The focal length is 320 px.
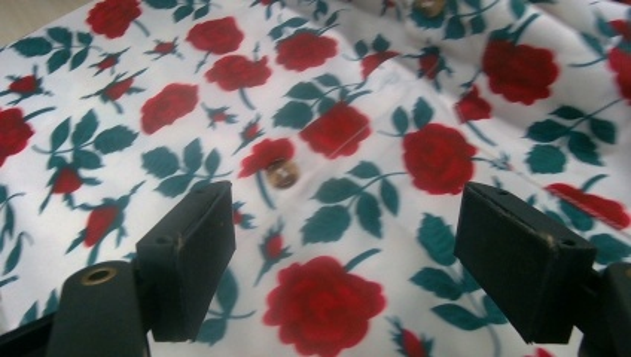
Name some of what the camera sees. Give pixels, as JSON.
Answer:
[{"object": "small brown button", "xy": [283, 176]}]

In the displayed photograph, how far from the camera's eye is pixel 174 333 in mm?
64
